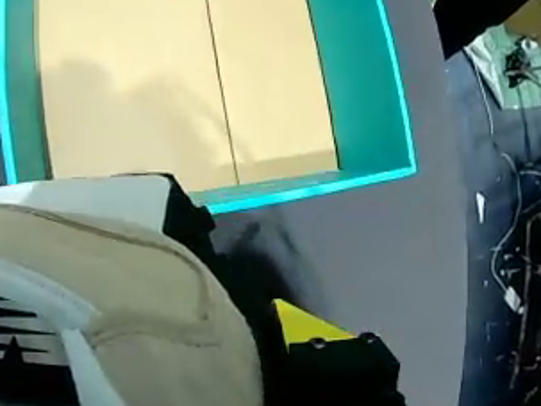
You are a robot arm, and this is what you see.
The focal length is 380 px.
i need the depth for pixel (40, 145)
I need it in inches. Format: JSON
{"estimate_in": 12.7}
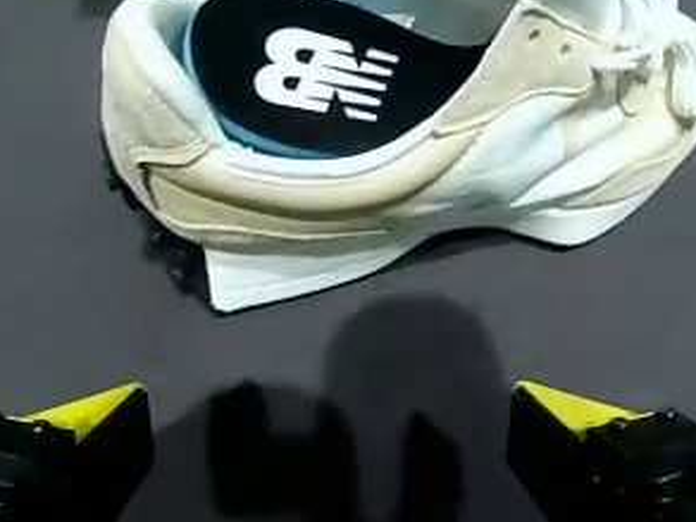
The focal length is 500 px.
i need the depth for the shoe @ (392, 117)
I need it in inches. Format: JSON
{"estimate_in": 5.7}
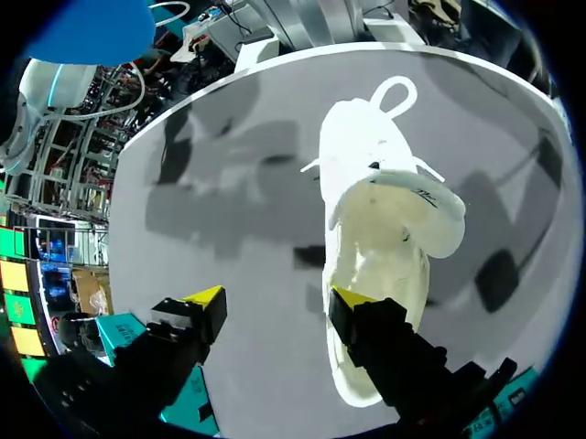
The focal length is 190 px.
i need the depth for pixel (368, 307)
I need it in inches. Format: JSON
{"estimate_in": 3.0}
